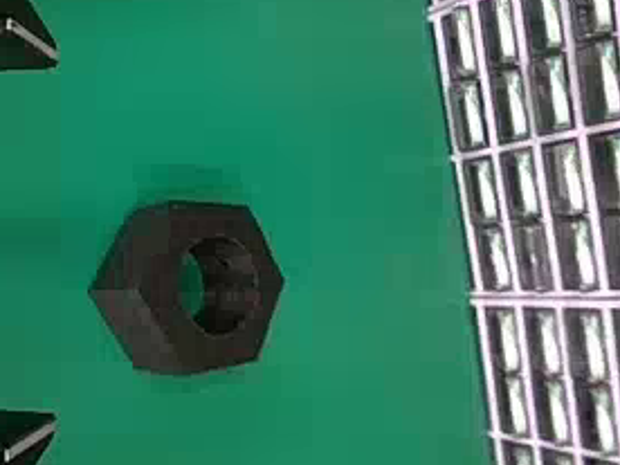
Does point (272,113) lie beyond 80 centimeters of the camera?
nope
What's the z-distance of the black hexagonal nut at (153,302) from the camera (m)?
0.219
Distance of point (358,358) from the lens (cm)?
40.8
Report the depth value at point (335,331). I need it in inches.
15.3
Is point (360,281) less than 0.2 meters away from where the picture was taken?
nope
